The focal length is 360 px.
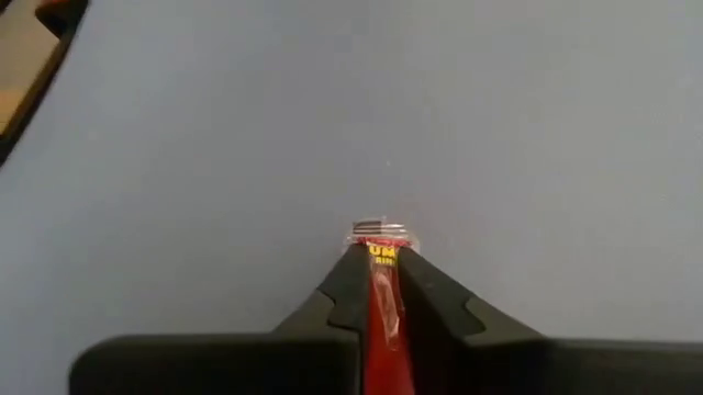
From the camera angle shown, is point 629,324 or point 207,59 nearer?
point 629,324

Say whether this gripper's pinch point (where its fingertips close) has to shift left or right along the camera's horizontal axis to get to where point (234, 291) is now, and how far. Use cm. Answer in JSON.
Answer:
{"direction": "left", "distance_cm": 5.0}

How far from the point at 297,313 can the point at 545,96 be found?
5.07 inches

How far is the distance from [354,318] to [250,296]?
6.4cm

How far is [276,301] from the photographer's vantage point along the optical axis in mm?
115

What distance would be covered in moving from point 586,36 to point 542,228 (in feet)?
0.303

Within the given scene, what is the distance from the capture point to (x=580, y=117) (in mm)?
133

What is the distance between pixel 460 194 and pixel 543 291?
0.040 m

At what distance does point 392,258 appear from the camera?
0.337 ft

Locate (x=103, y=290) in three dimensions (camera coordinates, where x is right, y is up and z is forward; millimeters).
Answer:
(-87, -31, 121)

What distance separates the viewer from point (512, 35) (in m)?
0.153

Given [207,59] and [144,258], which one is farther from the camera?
[207,59]

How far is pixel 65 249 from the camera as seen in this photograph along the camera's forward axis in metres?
0.129

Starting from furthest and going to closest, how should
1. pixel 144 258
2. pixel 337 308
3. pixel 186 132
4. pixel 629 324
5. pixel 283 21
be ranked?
pixel 283 21
pixel 186 132
pixel 144 258
pixel 629 324
pixel 337 308

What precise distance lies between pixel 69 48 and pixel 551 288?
0.236 meters

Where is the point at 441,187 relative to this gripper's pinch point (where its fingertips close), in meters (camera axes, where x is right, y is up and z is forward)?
(0.020, 0.023, 0.017)

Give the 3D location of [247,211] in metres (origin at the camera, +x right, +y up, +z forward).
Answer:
(-0.039, -0.004, 0.129)

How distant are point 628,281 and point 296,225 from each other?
10.7cm

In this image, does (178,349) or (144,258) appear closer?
(178,349)

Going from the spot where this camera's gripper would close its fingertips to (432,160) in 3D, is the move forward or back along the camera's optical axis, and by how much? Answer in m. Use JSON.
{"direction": "forward", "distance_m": 0.021}

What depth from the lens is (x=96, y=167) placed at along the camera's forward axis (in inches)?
5.62

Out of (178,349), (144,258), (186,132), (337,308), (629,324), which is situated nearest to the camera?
(178,349)

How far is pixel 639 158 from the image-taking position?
0.124m

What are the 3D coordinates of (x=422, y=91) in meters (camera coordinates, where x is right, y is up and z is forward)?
(0.028, 0.044, 0.144)

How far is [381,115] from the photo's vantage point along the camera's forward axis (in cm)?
14.1

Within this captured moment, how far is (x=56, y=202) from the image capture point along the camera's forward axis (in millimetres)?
137

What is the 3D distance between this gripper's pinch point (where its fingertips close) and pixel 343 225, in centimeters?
2.2
